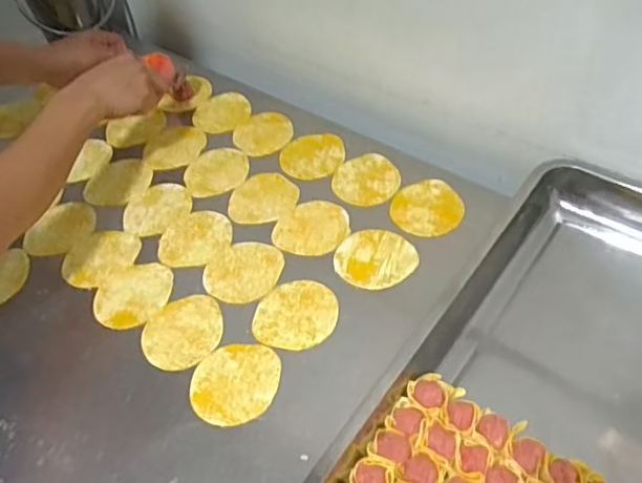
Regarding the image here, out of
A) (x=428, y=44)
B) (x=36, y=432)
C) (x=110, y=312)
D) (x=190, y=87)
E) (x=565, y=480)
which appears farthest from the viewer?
(x=190, y=87)

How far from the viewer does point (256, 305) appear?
62.2cm

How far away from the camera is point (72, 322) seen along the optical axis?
631mm

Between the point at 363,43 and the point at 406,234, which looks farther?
the point at 363,43

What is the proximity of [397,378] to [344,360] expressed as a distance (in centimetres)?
7.1

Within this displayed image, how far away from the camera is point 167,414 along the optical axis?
54.9cm

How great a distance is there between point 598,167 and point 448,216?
16.6 centimetres

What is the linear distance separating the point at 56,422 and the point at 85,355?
0.070m

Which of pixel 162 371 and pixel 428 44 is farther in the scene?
pixel 428 44

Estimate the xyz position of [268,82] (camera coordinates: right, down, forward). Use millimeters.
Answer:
(-82, -245, 915)

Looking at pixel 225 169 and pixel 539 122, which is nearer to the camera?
pixel 539 122

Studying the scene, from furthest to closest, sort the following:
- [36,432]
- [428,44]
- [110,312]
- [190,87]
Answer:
[190,87], [428,44], [110,312], [36,432]

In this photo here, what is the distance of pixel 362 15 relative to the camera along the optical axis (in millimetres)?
733

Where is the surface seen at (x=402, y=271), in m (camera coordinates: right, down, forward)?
(0.087, 0.032, 0.635)

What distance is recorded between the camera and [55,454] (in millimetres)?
537

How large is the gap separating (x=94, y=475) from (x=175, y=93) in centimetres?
51.8

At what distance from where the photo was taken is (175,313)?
0.623 m

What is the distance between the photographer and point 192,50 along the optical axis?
0.998 meters

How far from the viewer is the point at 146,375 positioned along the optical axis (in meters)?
0.576

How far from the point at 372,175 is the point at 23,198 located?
1.270 feet

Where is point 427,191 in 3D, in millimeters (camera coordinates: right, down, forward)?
(127, -59, 707)

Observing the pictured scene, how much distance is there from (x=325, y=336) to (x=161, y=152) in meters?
0.360

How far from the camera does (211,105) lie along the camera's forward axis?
2.767ft
